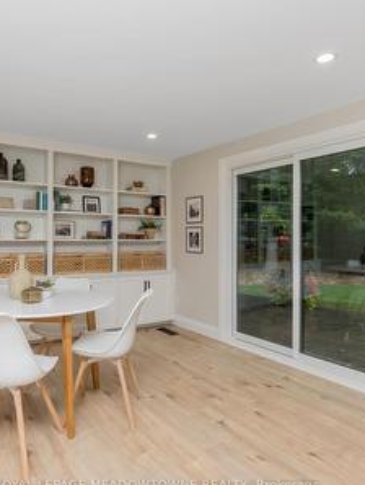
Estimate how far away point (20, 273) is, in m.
2.646
